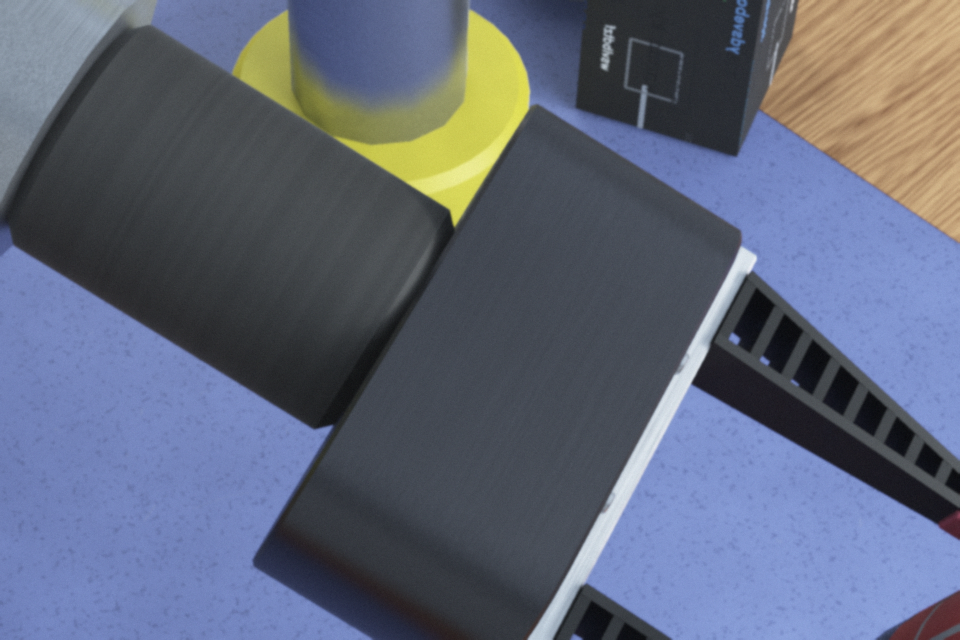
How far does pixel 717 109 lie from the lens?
2.825ft

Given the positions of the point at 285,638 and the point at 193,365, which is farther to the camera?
the point at 193,365

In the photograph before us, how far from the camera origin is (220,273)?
440 mm

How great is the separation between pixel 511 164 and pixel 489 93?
0.39m

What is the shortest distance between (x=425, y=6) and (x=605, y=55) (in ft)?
0.34

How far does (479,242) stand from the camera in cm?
44.9

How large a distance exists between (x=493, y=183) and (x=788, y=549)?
1.118 ft

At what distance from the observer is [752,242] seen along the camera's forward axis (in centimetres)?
85.0

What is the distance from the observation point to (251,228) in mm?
439

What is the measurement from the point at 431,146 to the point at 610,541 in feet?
0.53

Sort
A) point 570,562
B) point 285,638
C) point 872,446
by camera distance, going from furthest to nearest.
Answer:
point 285,638 > point 872,446 > point 570,562

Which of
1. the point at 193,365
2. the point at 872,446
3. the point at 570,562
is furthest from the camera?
the point at 193,365

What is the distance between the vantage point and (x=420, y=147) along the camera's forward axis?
828 millimetres

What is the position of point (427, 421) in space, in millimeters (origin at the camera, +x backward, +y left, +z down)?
(-433, 10, 19)

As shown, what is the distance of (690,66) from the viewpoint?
2.790 feet

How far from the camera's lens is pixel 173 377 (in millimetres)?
802

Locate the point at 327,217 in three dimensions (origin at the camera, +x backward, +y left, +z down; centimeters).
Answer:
(-44.2, 2.9, -2.0)

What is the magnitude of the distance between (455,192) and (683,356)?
0.38 m

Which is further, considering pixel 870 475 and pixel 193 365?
pixel 193 365

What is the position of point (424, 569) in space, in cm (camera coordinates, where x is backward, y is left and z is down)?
(-42.8, 1.0, 4.6)

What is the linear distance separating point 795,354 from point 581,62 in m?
0.41

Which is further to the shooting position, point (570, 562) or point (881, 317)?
point (881, 317)

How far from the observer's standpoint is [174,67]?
0.45 m
